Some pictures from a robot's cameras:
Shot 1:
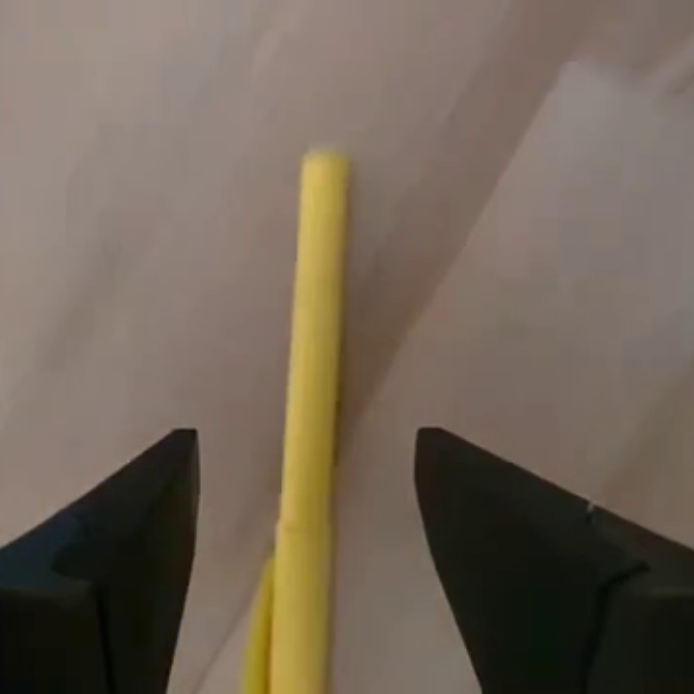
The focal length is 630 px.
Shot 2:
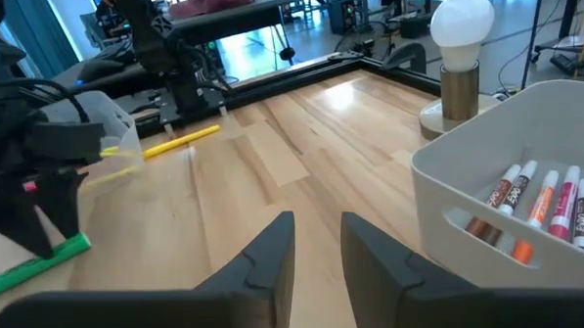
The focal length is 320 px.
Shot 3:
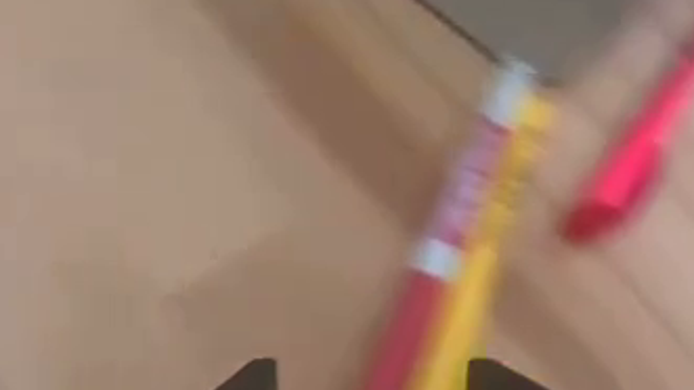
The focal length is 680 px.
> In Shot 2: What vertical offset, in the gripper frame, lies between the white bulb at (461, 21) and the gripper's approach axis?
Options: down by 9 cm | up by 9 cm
up by 9 cm
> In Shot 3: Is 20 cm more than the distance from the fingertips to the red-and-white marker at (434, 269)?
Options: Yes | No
Yes
